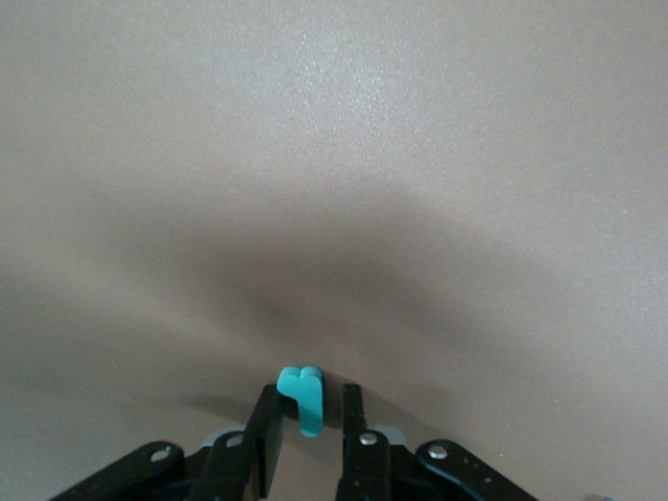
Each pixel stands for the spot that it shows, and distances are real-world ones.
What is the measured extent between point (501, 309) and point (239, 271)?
9.8 cm

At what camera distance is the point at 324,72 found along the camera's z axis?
134 millimetres

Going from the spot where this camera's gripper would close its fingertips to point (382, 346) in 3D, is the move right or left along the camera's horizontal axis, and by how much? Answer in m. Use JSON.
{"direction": "right", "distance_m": 0.028}

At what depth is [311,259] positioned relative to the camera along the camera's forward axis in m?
0.147

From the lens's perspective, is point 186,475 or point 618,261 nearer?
point 186,475

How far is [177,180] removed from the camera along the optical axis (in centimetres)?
14.1

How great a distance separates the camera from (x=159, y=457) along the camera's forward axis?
107mm

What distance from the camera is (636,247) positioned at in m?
0.147

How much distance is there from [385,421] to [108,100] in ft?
0.509

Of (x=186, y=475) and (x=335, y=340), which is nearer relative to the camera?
(x=186, y=475)

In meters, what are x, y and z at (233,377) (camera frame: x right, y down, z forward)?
(-0.040, 0.047, 0.156)

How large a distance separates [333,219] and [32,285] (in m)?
0.114

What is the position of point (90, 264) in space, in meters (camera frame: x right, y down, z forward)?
(-0.090, 0.003, 0.147)

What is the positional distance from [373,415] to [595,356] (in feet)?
0.293

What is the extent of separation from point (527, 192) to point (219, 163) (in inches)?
4.28

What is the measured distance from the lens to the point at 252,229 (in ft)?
0.475

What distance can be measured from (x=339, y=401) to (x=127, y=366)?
8.3cm

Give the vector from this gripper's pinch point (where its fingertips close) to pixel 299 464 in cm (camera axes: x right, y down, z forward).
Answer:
(-0.5, 2.4, 0.0)

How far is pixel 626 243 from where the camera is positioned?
0.146m

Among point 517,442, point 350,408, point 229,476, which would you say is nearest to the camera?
point 229,476

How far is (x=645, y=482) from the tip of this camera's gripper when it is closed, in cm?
14.2

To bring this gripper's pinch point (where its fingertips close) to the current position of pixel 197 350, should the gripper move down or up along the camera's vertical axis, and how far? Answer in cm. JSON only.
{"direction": "up", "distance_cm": 2.6}

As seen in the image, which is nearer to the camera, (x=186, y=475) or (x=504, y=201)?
(x=186, y=475)

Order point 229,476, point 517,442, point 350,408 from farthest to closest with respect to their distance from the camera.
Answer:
point 517,442 → point 350,408 → point 229,476

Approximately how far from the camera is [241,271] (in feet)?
0.485

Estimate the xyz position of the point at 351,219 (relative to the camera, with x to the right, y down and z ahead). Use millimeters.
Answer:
(5, -13, 144)

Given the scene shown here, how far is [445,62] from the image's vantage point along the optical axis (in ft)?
0.439
